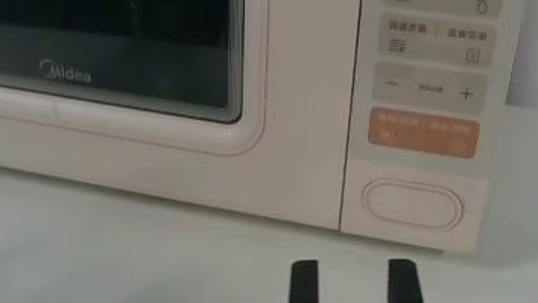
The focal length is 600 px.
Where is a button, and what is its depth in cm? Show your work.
Pixel: (421, 204)
Endpoints: (363, 194), (463, 212)
Span in pixels = sqrt((463 - 363)**2 + (212 - 194)**2) = 102 px
Actual span ~ 5.8 cm
Depth = focal length * actual span / span in pixels = 600 * 5.8 / 102 = 34.1 cm
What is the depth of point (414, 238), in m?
0.352
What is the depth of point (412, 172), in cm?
33.6
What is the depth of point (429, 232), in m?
0.348
